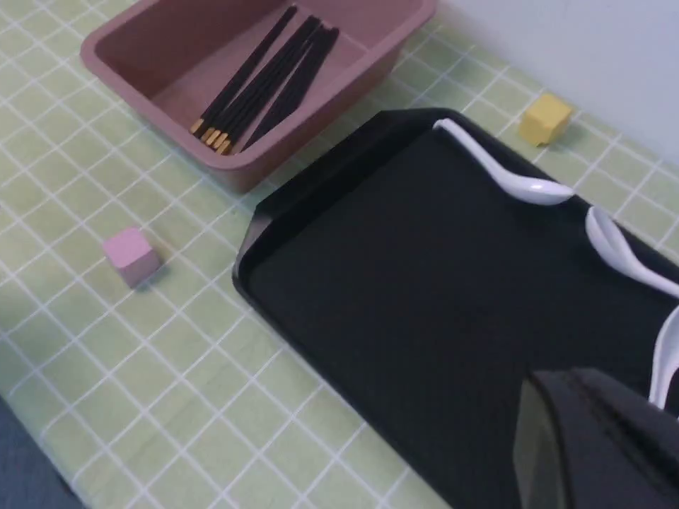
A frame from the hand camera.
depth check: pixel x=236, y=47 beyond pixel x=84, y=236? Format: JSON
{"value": true}

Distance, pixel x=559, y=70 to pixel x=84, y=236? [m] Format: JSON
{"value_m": 0.508}

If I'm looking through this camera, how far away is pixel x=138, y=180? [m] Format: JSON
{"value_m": 0.630}

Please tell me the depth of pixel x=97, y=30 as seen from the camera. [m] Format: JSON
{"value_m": 0.608}

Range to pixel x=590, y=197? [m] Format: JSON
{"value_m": 0.633}

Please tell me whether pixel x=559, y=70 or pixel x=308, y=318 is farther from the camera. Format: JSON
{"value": "pixel x=559, y=70"}

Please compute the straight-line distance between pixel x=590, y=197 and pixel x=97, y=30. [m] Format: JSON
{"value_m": 0.499}

